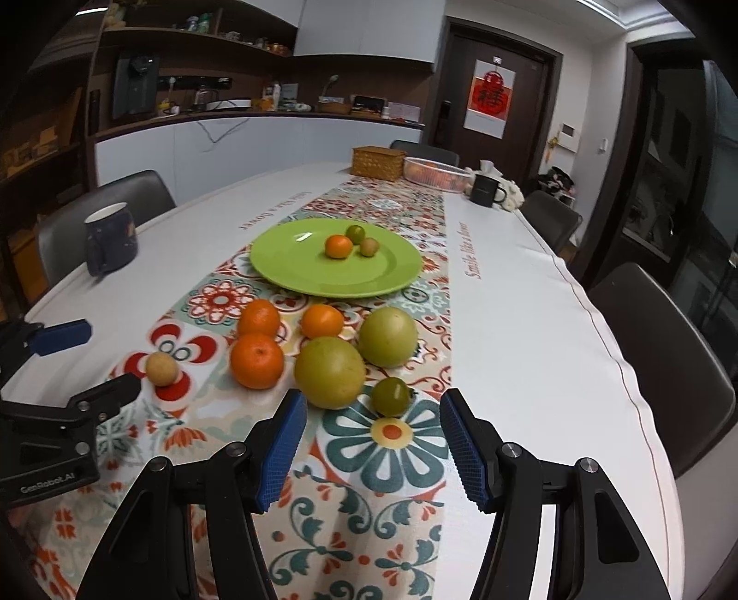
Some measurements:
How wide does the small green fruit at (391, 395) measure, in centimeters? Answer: 2.8 cm
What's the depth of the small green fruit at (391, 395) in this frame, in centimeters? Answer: 18.7 cm
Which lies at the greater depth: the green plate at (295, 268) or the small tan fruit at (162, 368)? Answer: the green plate
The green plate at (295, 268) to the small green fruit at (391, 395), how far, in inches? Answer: 8.2 in
